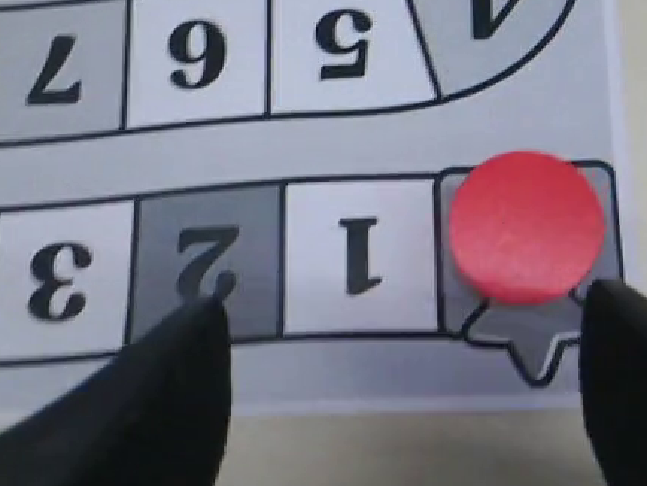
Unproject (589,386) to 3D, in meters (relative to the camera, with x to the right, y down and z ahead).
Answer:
(0.042, 0.022, 0.115)

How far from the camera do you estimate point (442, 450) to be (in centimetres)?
21.0

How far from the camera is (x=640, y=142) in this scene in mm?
211

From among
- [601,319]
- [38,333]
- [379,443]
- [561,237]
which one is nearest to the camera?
[601,319]

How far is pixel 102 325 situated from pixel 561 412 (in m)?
0.137

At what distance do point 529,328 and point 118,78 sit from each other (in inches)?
5.95

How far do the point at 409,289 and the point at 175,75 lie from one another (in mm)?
102

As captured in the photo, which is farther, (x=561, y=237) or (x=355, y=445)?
(x=355, y=445)

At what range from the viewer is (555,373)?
0.681ft

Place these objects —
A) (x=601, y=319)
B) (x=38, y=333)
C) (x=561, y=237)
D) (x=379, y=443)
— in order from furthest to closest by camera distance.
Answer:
(x=38, y=333), (x=379, y=443), (x=561, y=237), (x=601, y=319)

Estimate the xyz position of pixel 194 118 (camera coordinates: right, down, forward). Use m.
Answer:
(-0.041, -0.040, 0.235)

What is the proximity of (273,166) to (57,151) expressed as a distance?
7.1cm

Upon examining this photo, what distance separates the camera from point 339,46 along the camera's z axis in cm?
23.0

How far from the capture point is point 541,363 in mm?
208

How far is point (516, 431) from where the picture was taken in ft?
0.681

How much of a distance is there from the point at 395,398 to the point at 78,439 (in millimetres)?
146

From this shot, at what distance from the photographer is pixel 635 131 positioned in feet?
0.694

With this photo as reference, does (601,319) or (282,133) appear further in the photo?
(282,133)

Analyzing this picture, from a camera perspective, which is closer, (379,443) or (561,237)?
(561,237)

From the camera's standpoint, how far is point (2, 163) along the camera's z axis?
0.244 m

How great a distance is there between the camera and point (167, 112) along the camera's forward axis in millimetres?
237

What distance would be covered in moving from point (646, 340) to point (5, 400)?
0.649ft

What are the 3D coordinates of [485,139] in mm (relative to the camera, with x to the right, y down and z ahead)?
(49, -31, 219)
